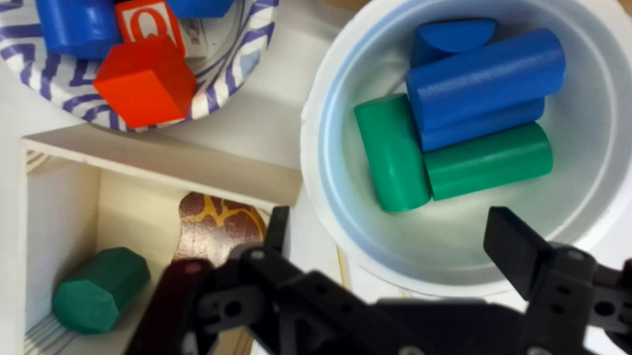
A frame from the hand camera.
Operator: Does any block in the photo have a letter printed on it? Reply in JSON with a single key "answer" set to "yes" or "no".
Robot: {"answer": "yes"}
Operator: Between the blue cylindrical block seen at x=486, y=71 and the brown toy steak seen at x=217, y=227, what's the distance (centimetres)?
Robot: 18
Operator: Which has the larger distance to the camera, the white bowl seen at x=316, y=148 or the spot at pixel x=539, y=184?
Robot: spot at pixel x=539, y=184
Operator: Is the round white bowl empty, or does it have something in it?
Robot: The bowl has several blue and green blocks in it.
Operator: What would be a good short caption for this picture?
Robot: Robot gripper above sorted toy blocks
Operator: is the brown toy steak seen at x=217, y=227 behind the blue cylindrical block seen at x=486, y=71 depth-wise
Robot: yep
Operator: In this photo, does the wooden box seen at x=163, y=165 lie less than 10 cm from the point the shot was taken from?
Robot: nope
